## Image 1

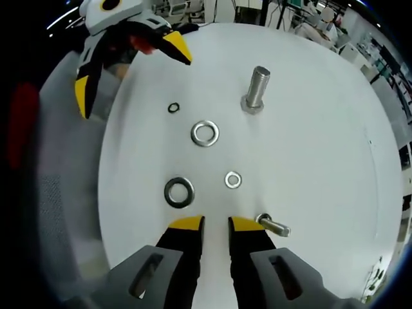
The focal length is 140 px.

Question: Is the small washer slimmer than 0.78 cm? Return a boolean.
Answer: False

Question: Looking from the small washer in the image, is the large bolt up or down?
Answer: Up

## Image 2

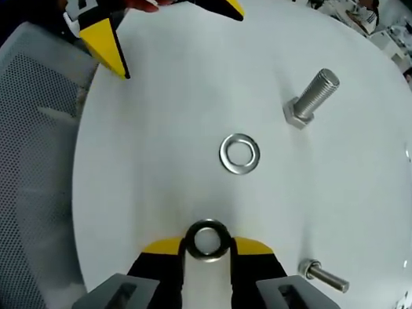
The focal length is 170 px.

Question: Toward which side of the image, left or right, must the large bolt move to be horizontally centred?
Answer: Left

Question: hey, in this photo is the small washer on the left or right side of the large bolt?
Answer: Left

